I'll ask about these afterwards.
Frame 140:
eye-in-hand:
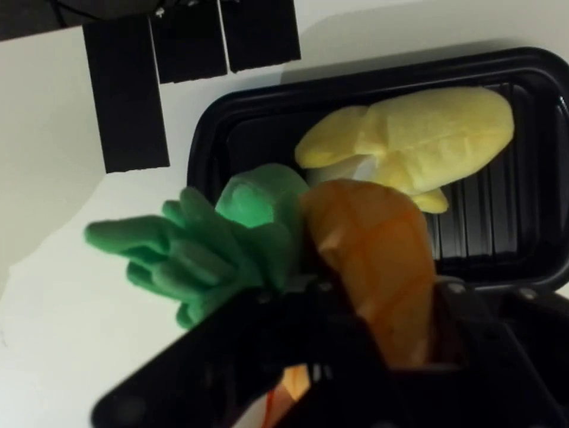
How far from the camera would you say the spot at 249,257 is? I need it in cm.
Around 14.6 centimetres.
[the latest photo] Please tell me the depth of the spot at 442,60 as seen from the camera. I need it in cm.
I'd say 26.9 centimetres.
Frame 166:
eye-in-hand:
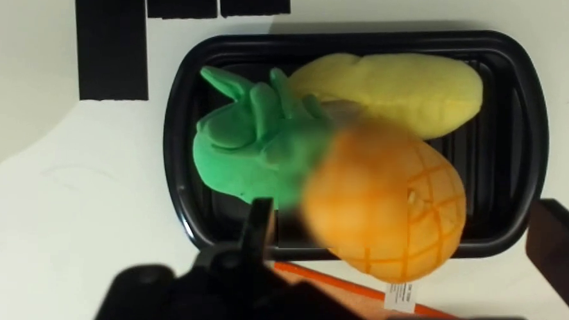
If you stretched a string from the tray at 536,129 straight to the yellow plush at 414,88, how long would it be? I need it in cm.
Best guess: 9.4 centimetres.
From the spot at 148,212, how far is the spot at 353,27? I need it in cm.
Around 20.3 centimetres.
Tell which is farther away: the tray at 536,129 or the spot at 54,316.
the spot at 54,316
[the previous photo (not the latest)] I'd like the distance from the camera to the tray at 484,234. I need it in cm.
I'd estimate 30.0 centimetres.
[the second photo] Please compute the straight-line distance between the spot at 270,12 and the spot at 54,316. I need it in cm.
About 28.2 centimetres, straight-line.
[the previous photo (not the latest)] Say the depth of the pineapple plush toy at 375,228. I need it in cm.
I'd say 13.9 centimetres.
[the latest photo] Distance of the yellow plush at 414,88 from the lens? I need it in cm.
Approximately 28.3 centimetres.
